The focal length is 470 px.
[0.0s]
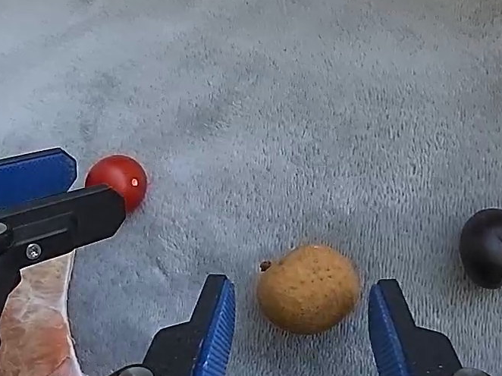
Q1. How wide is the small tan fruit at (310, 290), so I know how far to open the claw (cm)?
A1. 3.1 centimeters.

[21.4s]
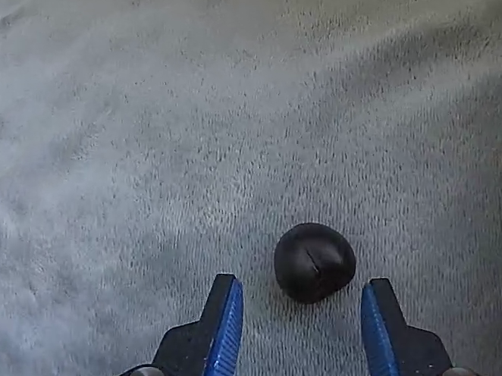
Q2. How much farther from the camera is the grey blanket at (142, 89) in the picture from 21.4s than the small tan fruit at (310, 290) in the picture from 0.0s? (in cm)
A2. 5.9 centimeters.

